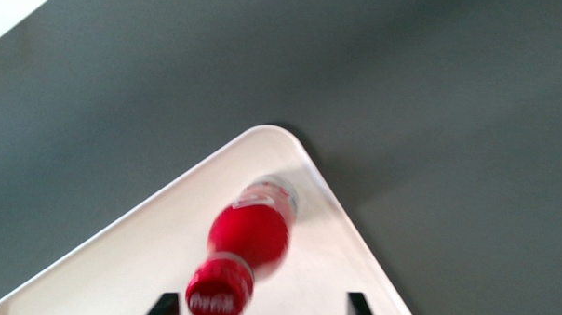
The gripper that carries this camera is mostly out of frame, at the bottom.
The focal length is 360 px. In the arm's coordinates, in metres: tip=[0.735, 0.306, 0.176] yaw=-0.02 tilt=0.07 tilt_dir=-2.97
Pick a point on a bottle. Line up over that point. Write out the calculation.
Bottle: pixel (247, 244)
Spot straight below the gripper: (270, 264)
Error right in the image ≈ -0.011 m
Error up in the image ≈ 0.014 m
Image right, in the arm's axes = (cos(yaw), sin(yaw)) = (cos(-0.02), sin(-0.02)) = (1.000, -0.020)
Image up, in the arm's axes = (-sin(yaw), cos(yaw)) = (0.020, 1.000)
Move = error right × image right + error up × image up = -0.011 × (1.000, -0.020) + 0.014 × (0.020, 1.000) = (-0.011, 0.014) m
Target = tip + move = (0.735, 0.306) + (-0.011, 0.014) = (0.724, 0.320) m
Distance to move = √((-0.011)² + 0.014²) = 0.018 m
Lined up to begin with (within 0.02 m)? 0.018 < 0.02, so yes
